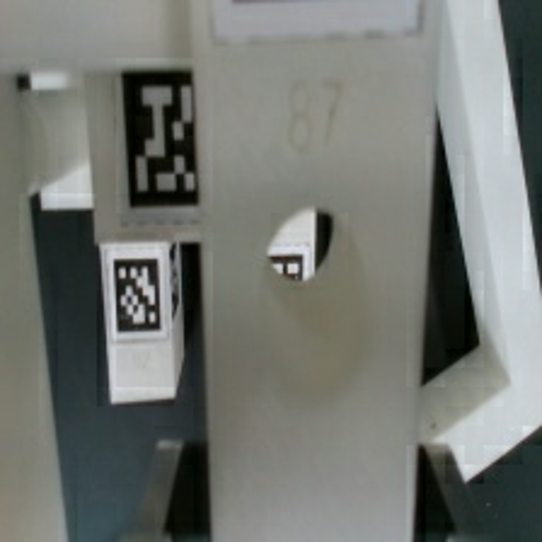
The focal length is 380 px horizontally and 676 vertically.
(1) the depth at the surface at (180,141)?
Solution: 4.0 inches
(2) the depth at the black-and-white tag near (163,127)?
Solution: 4.0 inches
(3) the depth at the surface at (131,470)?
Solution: 8.9 inches
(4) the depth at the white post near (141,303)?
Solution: 7.0 inches
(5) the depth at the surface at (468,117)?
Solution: 6.8 inches
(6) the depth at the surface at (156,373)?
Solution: 7.2 inches
